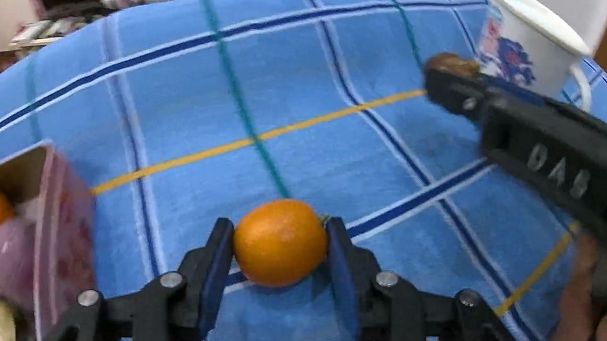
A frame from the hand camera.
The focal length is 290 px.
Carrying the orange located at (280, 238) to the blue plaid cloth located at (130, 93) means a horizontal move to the left in the frame.
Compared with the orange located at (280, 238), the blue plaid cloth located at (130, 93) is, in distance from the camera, farther.
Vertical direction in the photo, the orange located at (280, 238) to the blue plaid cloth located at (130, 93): up.
